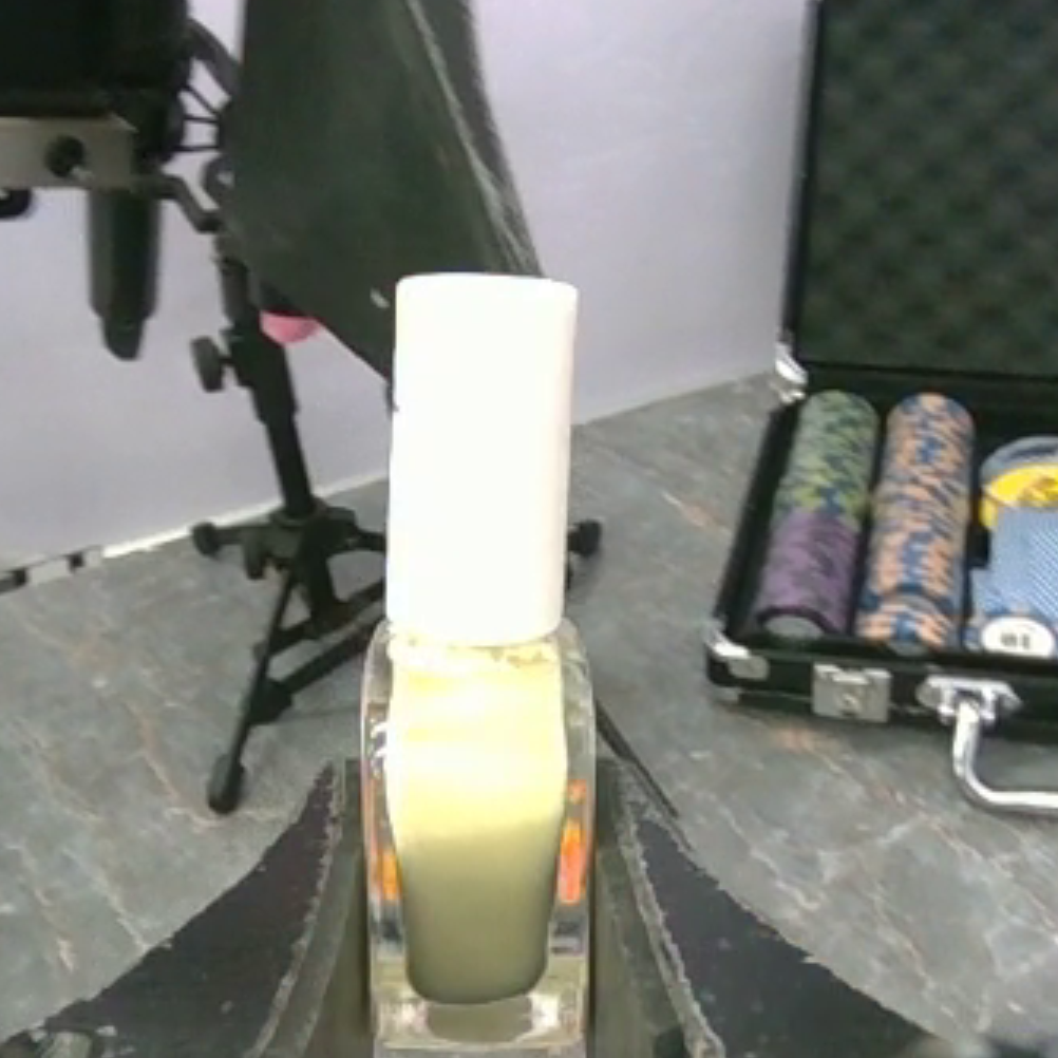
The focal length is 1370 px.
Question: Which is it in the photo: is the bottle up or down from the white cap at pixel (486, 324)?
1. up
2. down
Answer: 2.

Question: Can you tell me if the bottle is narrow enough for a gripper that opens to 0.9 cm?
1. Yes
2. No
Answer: 2.

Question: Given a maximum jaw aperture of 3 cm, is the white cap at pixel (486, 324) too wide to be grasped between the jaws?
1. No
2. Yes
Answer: 1.

